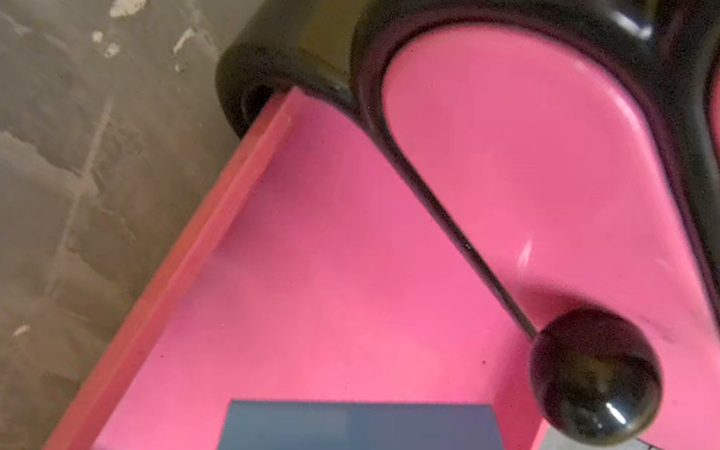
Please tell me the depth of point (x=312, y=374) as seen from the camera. Approx. 169 mm.
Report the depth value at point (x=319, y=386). Approx. 171 mm.
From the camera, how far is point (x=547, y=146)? Approx. 88 mm.
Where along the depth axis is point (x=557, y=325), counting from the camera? Approx. 128 mm.
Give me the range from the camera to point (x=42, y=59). Approx. 122 mm.
